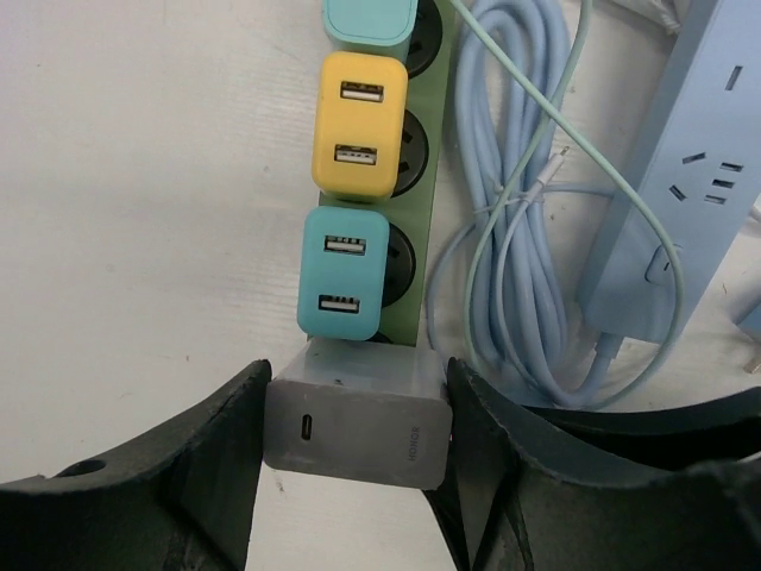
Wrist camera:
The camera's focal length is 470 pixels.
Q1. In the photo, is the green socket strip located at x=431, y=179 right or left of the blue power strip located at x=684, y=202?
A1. Left.

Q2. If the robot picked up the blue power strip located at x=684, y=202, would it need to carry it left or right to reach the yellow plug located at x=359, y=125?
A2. Left.

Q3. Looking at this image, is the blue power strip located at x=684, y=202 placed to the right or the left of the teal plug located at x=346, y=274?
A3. Right.

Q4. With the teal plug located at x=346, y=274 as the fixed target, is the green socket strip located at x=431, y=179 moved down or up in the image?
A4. Down.

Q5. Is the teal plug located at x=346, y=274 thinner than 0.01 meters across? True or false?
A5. False.

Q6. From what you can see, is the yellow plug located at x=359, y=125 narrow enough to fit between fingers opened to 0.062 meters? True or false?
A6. True.

